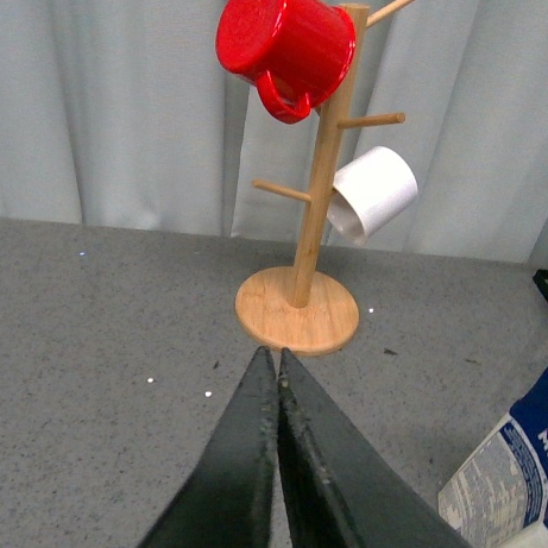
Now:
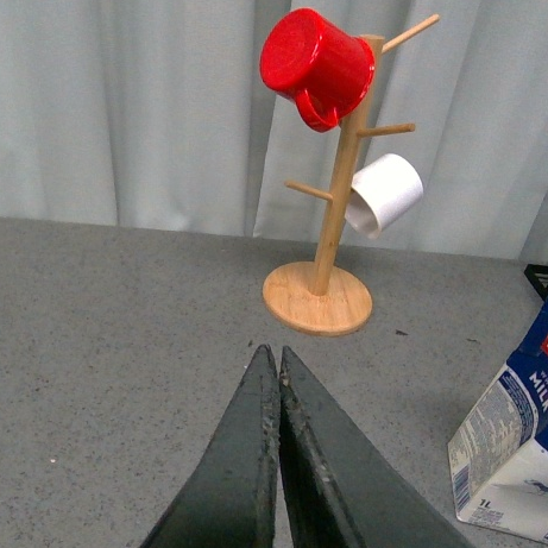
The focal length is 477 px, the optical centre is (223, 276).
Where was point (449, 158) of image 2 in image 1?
[451, 150]
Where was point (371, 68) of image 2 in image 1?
[352, 44]
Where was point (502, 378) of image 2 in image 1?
[503, 430]
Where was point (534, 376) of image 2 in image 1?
[544, 434]
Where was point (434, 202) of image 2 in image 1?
[433, 200]
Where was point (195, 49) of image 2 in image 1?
[158, 24]
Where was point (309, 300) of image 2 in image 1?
[287, 313]
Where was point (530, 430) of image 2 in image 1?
[538, 507]
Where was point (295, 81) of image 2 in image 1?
[255, 60]
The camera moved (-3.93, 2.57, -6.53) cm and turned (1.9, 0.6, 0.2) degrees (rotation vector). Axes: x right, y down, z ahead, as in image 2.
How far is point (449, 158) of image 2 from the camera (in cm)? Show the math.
In image 1: (451, 150)
Lens distortion: small
With the camera's turn undone = (451, 150) rotated by (-1.9, -0.6, -0.2) degrees = (443, 167)
Shift in y = 167 - 158 = 9 px, too small to triangulate
Depth ≈ 61.2 cm
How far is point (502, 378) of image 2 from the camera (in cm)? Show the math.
In image 1: (503, 430)
Lens distortion: small
With the camera's turn undone = (503, 430) rotated by (-1.9, -0.6, -0.2) degrees = (500, 446)
Shift in y = 446 - 378 = 68 px
Pixels from centre = 446 - 276 = 170 px
Depth = (focal length · move down - pixels from centre · move ahead) / shift = (477 · 2.57 - 170 · (-6.53)) / 68 = (1225.89 - (-1110.1)) / 68 = 2335.99 / 68 = 34.4 cm
